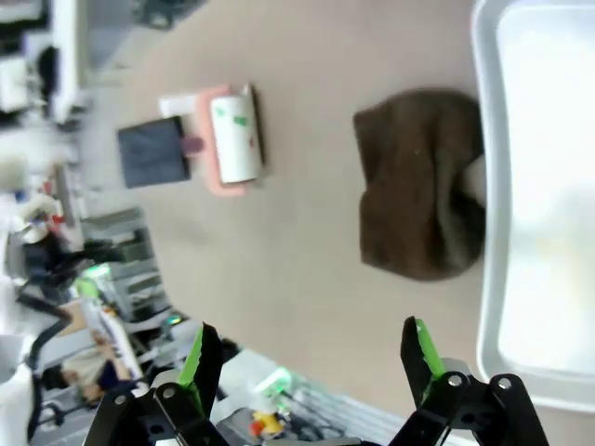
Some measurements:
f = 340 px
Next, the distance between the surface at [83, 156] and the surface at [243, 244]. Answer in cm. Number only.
466.1
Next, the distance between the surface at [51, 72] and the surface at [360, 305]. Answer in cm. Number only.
175.6
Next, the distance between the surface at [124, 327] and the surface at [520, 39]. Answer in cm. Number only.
226.2
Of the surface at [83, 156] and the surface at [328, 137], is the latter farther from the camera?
nope
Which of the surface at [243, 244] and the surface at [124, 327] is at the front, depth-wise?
surface at [243, 244]
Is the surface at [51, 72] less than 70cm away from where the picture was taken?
nope
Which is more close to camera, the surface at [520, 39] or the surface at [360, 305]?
surface at [520, 39]
